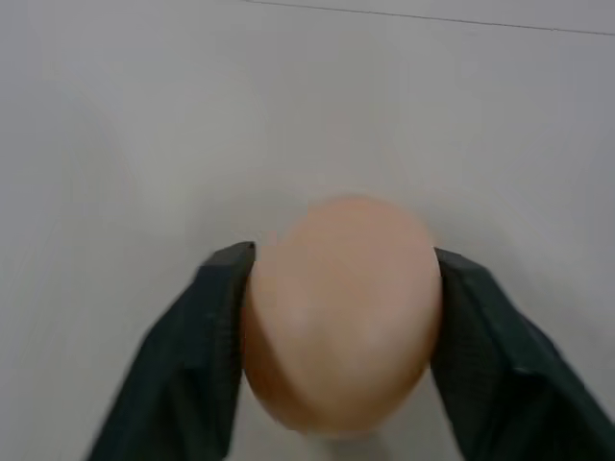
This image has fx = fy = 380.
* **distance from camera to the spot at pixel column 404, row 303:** 7.1 cm.
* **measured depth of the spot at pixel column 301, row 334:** 6.8 cm.
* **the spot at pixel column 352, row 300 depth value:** 7.0 cm.
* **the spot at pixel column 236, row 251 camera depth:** 8.4 cm.
